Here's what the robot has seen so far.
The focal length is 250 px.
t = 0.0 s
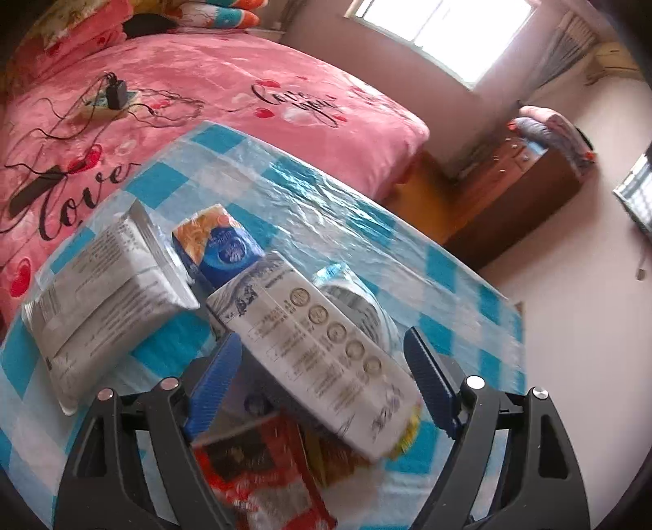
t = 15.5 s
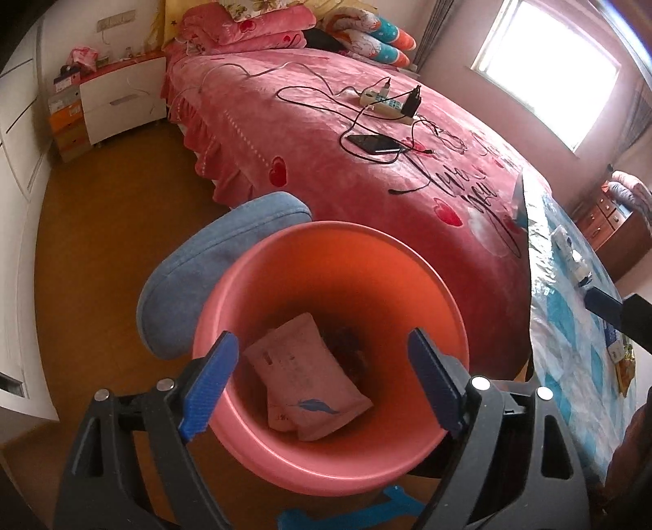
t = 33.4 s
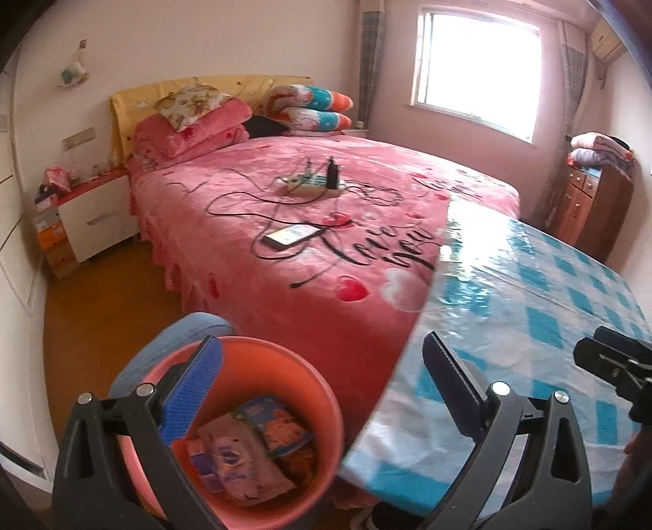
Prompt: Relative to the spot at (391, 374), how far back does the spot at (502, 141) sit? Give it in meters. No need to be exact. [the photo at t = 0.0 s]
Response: 1.25 metres farther.

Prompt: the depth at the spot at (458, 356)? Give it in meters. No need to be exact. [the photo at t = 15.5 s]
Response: Maybe 0.19 metres.

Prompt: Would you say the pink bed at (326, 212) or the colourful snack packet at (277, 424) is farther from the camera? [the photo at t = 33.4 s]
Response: The pink bed.

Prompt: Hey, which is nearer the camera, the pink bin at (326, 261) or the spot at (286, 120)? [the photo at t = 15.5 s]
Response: That's the pink bin at (326, 261).

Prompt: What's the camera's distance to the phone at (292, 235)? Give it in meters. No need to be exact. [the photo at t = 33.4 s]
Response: 0.51 metres.

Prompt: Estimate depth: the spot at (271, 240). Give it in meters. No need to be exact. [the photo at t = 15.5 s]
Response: I'd estimate 0.19 metres.

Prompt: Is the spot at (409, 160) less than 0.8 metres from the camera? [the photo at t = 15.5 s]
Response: yes

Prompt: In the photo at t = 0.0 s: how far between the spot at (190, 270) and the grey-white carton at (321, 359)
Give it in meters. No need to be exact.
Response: Straight line: 0.12 metres.

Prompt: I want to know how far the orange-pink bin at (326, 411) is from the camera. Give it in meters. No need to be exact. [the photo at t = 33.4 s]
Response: Maybe 0.22 metres.

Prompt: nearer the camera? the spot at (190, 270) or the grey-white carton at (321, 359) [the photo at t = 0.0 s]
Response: I'd say the grey-white carton at (321, 359).

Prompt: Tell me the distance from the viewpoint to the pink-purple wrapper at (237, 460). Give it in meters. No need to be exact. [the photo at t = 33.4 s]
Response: That's 0.24 metres.

